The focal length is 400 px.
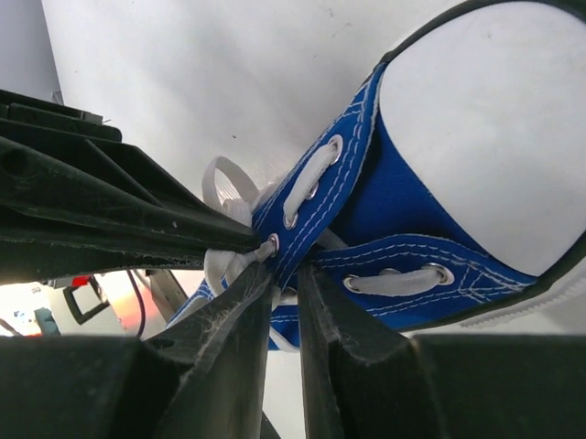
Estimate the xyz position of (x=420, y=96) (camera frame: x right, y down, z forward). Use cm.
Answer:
(3.3, -3.2, 10.1)

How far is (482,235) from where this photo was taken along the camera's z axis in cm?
10.5

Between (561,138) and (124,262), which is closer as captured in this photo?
(561,138)

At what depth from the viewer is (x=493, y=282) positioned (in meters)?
0.111

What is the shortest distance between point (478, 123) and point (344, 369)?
69 mm

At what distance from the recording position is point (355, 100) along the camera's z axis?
0.399 feet

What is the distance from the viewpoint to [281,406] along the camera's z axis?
13.88 inches

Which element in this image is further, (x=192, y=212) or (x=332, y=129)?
(x=192, y=212)

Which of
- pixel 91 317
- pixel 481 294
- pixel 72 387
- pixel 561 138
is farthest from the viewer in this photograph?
pixel 91 317

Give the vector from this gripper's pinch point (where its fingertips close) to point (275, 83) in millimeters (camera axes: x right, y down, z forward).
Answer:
(-6, -89, 59)

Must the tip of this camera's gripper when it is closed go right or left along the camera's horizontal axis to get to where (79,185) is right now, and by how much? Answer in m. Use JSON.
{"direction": "left", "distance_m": 0.064}

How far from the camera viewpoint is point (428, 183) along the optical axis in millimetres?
108

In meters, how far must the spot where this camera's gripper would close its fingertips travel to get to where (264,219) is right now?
0.021

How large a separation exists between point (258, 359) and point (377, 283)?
4.7cm

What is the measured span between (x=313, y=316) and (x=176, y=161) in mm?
287

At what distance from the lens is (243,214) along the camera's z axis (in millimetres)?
166

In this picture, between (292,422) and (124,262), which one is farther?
(292,422)

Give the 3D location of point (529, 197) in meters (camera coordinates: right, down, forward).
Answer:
(0.056, -0.005, 0.093)

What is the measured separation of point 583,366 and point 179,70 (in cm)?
30.1

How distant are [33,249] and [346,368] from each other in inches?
4.50

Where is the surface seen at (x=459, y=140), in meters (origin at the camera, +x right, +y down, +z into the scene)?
(0.041, -0.020, 0.098)

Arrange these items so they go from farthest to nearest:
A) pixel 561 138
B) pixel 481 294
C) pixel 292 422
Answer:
pixel 292 422 > pixel 481 294 > pixel 561 138

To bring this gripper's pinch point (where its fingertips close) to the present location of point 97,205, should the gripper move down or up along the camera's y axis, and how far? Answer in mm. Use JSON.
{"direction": "up", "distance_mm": 22}

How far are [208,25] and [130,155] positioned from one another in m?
0.113

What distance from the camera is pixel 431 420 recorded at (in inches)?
1.28

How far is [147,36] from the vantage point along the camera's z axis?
0.311 m

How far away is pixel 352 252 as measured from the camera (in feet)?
0.448
